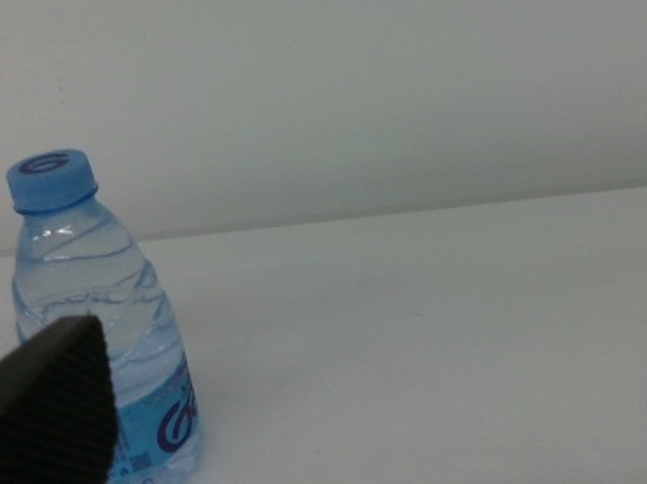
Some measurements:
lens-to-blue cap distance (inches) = 13
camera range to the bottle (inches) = 13
